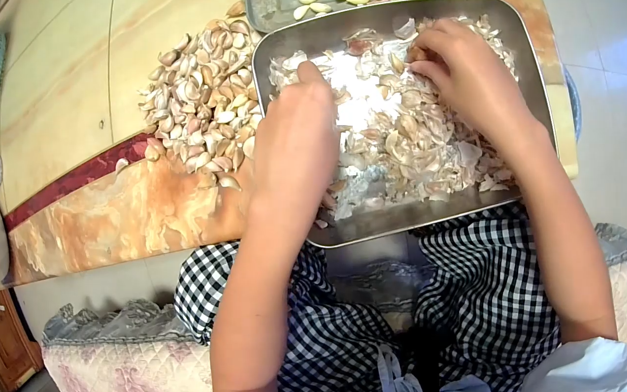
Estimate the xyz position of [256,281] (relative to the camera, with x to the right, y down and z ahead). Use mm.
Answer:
(-41, 60, 207)

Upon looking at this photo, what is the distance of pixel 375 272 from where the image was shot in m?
0.610

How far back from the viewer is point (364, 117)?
276mm

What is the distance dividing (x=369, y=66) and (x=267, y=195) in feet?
0.545

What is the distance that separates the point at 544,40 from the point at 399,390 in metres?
0.424

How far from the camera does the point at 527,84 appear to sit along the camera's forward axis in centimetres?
22.9

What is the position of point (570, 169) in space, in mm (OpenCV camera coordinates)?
(293, -42, 256)

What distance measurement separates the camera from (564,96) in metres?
0.247

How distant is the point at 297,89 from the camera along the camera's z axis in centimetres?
19.7

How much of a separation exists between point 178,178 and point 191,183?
0.060 ft

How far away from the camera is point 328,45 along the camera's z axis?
0.267 m

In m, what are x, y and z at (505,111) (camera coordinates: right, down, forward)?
(0.134, -0.065, 0.180)

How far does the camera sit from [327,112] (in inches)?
7.90

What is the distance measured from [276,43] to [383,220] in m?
0.196

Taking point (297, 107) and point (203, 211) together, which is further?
point (203, 211)

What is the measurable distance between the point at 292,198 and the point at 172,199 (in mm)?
188

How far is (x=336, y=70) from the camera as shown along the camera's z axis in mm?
273

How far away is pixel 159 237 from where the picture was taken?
320 mm

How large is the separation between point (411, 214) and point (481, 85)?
0.146 metres
